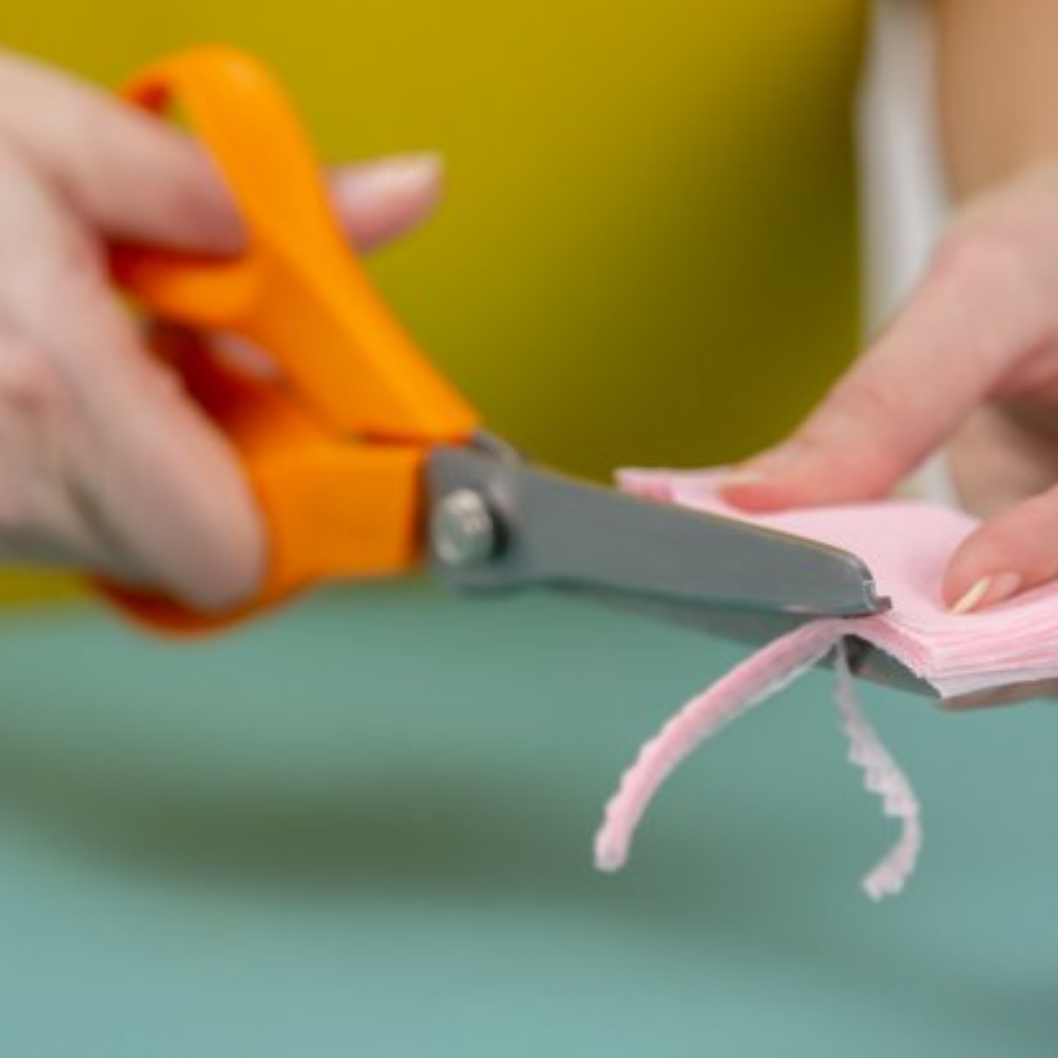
Q1. I'm trying to figure out if the surface at [1051, 894] or the surface at [80, 630] is closer to the camera. Which?
Options: the surface at [1051, 894] | the surface at [80, 630]
A1. the surface at [1051, 894]

Q2. Which is at a greater distance from the camera, the surface at [371, 499] or the surface at [666, 686]?
Options: the surface at [371, 499] | the surface at [666, 686]
A2. the surface at [666, 686]

Q3. What's the range from the camera to the gray scissor blade @ [633, 545]?
Options: 91.9 centimetres | 31.0 centimetres | 53.4 centimetres | 158.2 centimetres
A3. 53.4 centimetres

Q4. Say the depth of the scissors.
Options: 16.8 centimetres | 59.1 centimetres | 31.5 centimetres
A4. 59.1 centimetres

Q5. How far is the scissors @ [407, 430] from the gray scissor blade @ [633, 545]?
Options: 12.4 centimetres | 7.5 centimetres
A5. 7.5 centimetres

Q6. Say how far the surface at [371, 499] is from the surface at [1051, 894].
Options: 26.7 centimetres | 46.2 centimetres | 80.1 centimetres | 15.4 centimetres
A6. 15.4 centimetres

